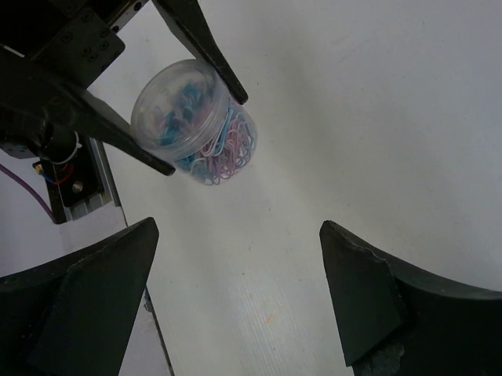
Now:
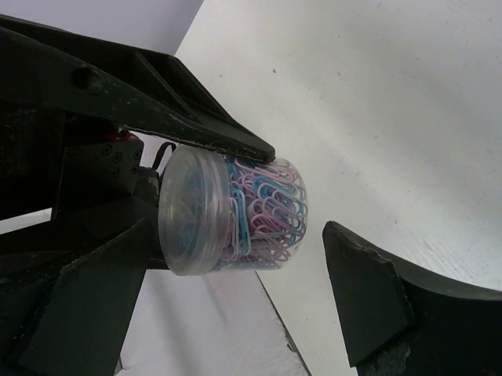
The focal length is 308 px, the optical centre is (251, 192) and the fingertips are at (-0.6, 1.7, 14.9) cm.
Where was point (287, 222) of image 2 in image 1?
[242, 148]
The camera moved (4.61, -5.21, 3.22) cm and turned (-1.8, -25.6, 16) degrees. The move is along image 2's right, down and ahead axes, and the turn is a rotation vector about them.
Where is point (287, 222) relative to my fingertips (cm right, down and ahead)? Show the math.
In image 1: (242, 148)
Lens distortion: small
Without the rotation = (242, 148) rotated by (1.8, 25.6, -16) degrees = (371, 118)
Parallax in y = 118 - 222 = -104 px
Pixels from centre = 118 - 192 = -74 px
Depth = (focal length × move down - pixels from centre × move ahead) / parallax = (308 × (-5.21) - (-74) × 3.22) / (-104) = (-1604.68 - (-238.28)) / (-104) = -1366.4 / (-104) = 13.1 cm
Right of the camera = (x - centre x) × depth / focal length = (287 - 251) × 13.1 / 308 = 1.5 cm
Down from the camera = (y - centre y) × depth / focal length = (222 - 192) × 13.1 / 308 = 1.3 cm
Offset = (right, down, depth) - fingertips = (1.5, 1.3, 13.1) - (-0.6, 1.7, 14.9) = (2.1, -0.4, -1.8) cm
Would closing now pinch that exact spot? maybe
